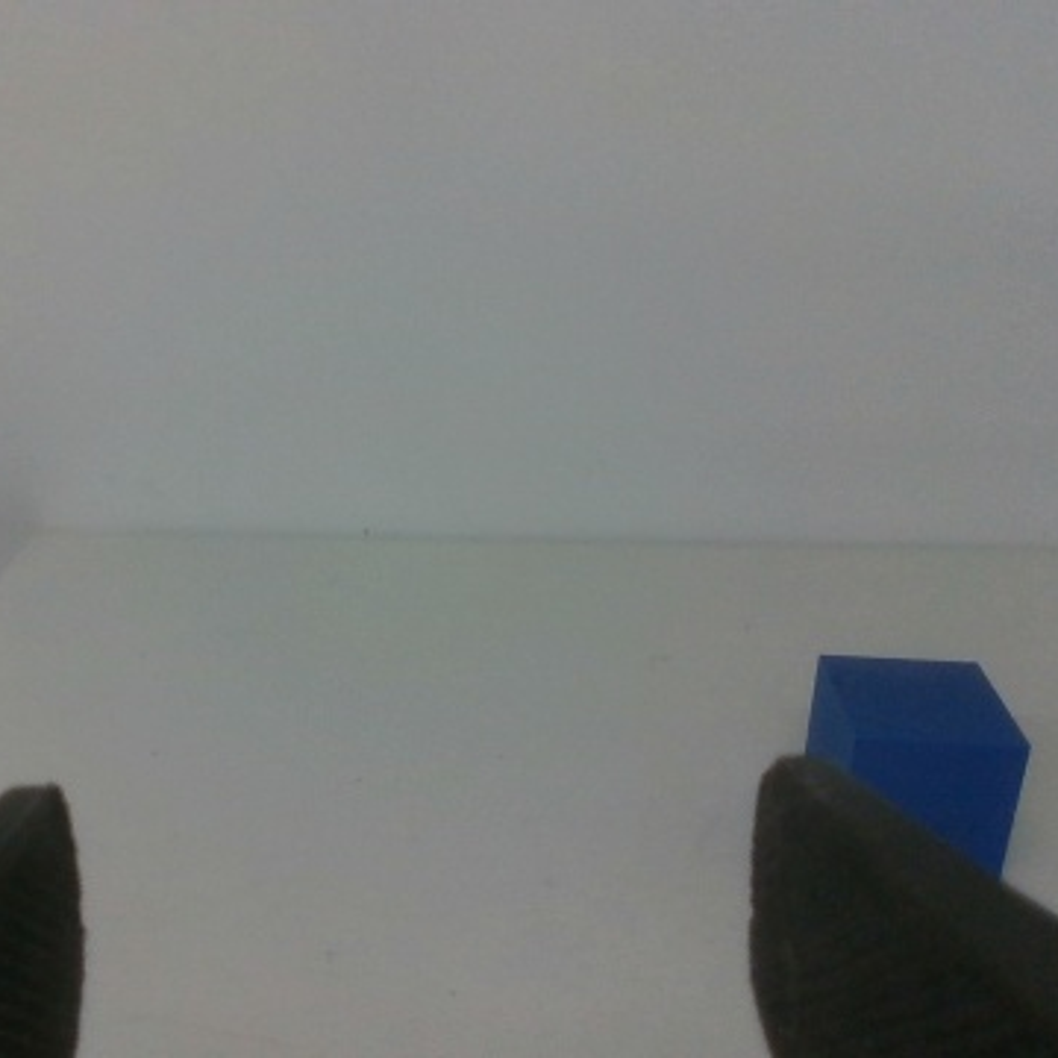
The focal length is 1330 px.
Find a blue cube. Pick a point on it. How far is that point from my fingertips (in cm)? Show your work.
Where the fingertips would meet: pixel (441, 855), depth ≈ 11.9 cm
Blue cube: pixel (909, 721), depth ≈ 39.7 cm
Ahead = object depth - fingertip depth = 39.7 - 11.9 = 27.8 cm
Right of the fingertips ≈ 14.8 cm
Down from the fingertips ≈ 2.7 cm
Distance = √(ahead² + right² + down²) = √(27.8² + 14.8² + 2.7²) = 31.6 cm
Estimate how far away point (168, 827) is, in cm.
45.5
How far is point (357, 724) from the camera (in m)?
0.513
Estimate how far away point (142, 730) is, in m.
0.512
